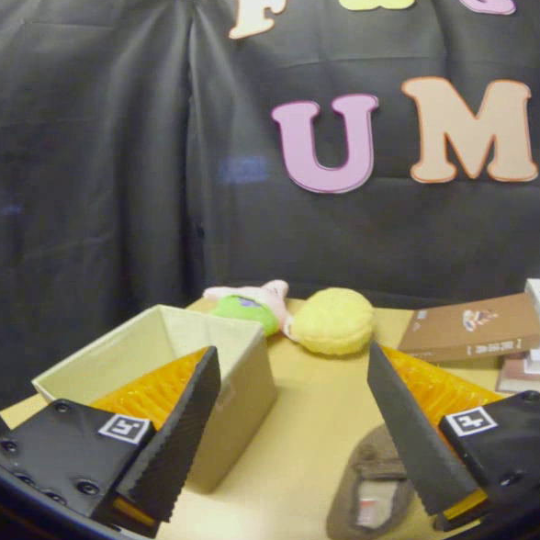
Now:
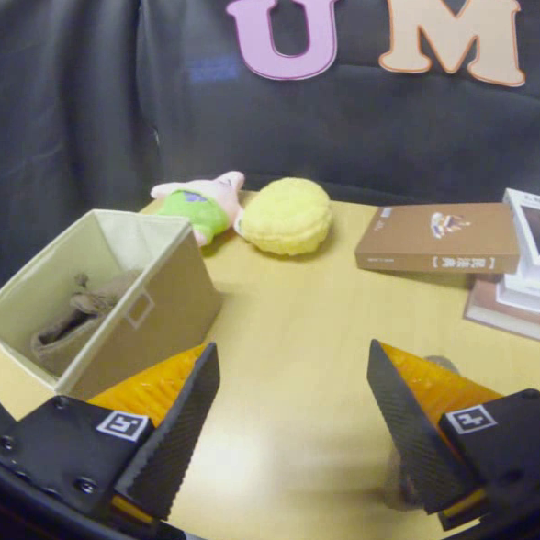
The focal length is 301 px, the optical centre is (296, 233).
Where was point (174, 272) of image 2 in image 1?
[248, 363]
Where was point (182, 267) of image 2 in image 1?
[252, 364]
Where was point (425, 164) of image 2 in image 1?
[453, 268]
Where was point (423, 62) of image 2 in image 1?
[449, 171]
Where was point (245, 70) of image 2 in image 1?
[289, 181]
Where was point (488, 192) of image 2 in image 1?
[510, 286]
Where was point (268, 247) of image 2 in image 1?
[319, 348]
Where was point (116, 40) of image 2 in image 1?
[169, 137]
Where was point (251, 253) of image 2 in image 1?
[300, 354]
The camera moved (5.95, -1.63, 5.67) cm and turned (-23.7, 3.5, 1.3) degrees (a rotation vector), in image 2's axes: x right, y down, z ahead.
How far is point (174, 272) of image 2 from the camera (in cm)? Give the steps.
Match in image 1: (248, 363)
Lens distortion: too large to triangulate
Estimated depth ≈ 32.3 cm
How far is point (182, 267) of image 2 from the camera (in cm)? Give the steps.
Match in image 1: (252, 364)
Lens distortion: too large to triangulate
Estimated depth ≈ 33.8 cm
